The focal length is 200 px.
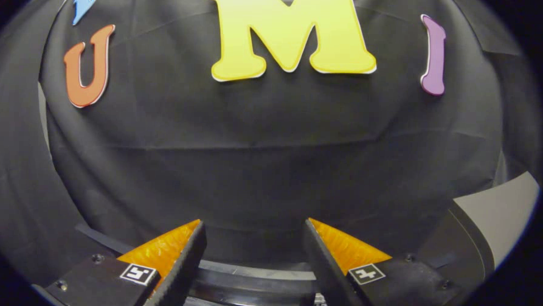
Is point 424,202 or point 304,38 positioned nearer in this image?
point 304,38

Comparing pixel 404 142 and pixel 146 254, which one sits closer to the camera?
pixel 146 254

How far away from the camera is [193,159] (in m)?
0.41

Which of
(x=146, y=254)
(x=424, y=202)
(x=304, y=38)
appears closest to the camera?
(x=146, y=254)

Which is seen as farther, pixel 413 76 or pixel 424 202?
pixel 424 202

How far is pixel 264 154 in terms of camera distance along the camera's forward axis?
39.6cm

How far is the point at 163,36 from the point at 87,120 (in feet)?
1.18

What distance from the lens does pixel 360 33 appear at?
0.29m

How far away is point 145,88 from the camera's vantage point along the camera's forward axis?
357 millimetres

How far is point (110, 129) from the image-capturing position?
39.5 cm

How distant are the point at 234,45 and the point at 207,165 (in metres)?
0.28

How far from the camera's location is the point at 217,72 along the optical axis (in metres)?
0.34

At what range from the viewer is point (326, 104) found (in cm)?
35.5

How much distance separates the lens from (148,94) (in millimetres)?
362

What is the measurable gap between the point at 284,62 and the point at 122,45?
41.5cm

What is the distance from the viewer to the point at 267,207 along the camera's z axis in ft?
1.44

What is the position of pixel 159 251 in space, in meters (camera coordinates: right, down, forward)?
(-0.063, 0.066, 0.088)

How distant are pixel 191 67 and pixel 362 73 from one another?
33.3 centimetres

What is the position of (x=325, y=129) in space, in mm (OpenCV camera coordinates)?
(103, -52, 372)

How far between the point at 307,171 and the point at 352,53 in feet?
0.93

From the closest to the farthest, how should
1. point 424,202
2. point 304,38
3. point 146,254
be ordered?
point 146,254 < point 304,38 < point 424,202

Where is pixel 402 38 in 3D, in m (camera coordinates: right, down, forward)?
(0.289, -0.281, 0.286)

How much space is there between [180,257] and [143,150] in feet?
1.38
